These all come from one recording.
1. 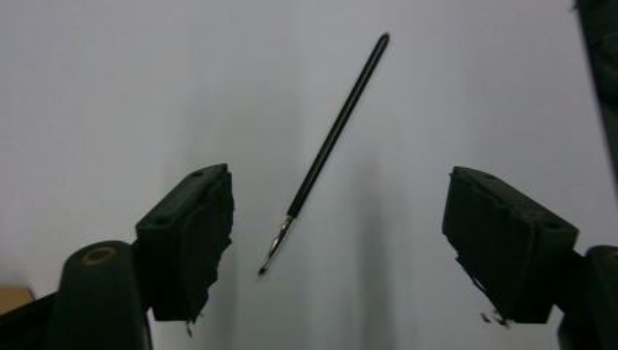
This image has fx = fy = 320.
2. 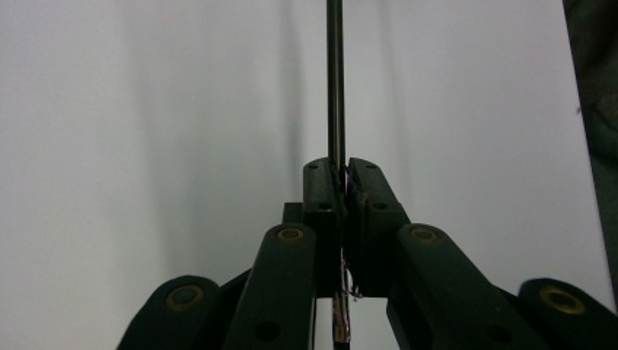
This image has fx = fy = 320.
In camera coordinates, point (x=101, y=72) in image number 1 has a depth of 8.2 in.
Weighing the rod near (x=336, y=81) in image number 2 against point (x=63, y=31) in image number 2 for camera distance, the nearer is the rod near (x=336, y=81) in image number 2.
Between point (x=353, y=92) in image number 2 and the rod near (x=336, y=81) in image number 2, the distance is 3.4 in.
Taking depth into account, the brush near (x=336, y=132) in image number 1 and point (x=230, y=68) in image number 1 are 3.1 in apart.
